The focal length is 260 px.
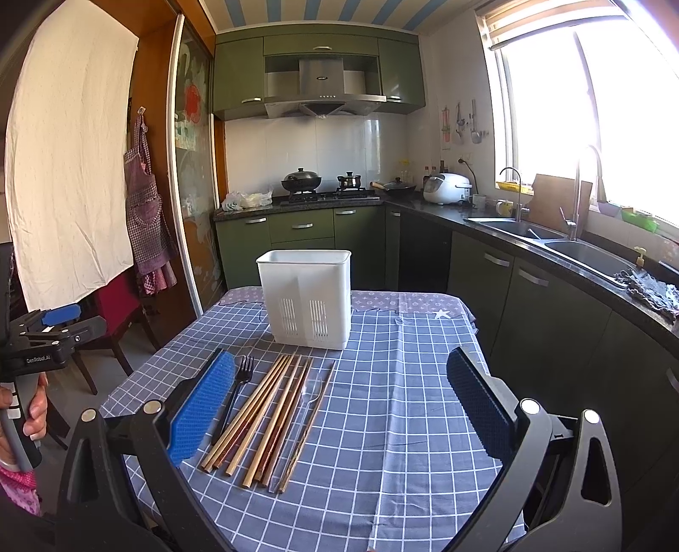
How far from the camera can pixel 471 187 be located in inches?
61.13

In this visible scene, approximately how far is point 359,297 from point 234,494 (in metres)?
0.489

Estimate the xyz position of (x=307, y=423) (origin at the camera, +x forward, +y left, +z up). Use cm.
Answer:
(29.4, 3.7, -18.0)

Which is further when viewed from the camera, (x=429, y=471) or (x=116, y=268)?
(x=116, y=268)

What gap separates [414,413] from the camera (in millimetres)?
295

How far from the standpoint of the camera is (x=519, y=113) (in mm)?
1088

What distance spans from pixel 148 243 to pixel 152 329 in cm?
68.2

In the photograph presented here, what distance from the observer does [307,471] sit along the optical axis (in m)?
0.227

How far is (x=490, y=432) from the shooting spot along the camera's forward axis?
6.5 centimetres

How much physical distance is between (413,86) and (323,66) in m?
0.774

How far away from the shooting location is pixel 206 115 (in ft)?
4.915

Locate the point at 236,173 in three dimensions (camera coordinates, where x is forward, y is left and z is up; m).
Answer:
(2.084, 0.905, 0.962)

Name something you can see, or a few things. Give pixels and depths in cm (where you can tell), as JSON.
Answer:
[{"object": "clear plastic spoon", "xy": [304, 408]}, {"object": "black plastic fork", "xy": [234, 393]}, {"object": "white slotted utensil holder", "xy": [308, 294], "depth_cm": 39.7}, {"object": "blue checked tablecloth", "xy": [403, 425], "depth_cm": 28.0}]

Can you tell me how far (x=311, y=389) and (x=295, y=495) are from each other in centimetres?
16.5

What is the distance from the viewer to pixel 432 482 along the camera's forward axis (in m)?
0.200

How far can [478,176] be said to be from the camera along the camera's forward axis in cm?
151.4

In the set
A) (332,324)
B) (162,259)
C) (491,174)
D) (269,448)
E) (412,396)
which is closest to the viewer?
(269,448)

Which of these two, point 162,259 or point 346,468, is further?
point 162,259
